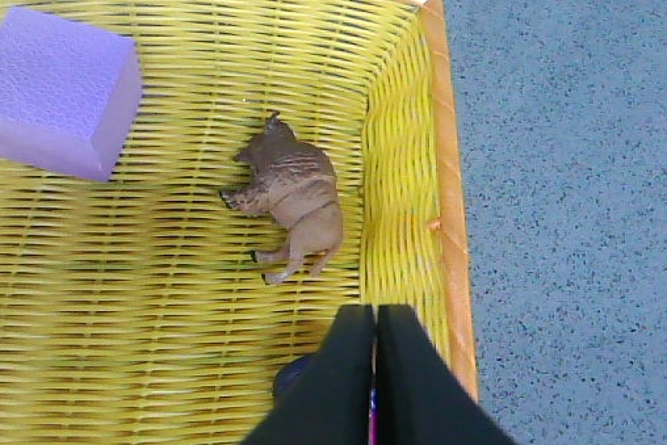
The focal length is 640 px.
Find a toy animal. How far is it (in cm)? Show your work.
Position in the image: (288, 198)
Edges: (253, 136), (322, 268)
Span in the image = √((322 - 253)² + (268 - 136)²) = 149 px
True span ≈ 8.7 cm
Distance from the camera = focal length · true span / span in the image = 640 · 8.7 / 149 = 37.4 cm
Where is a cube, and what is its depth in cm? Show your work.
Position in the image: (53, 93)
Edges: (31, 164), (72, 22)
Span in the image = √((72 - 31)² + (164 - 22)²) = 148 px
True span ≈ 7.7 cm
Distance from the camera = focal length · true span / span in the image = 640 · 7.7 / 148 = 33.3 cm
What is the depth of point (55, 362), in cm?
31.7
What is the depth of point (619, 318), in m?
0.38
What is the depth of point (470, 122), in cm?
42.4
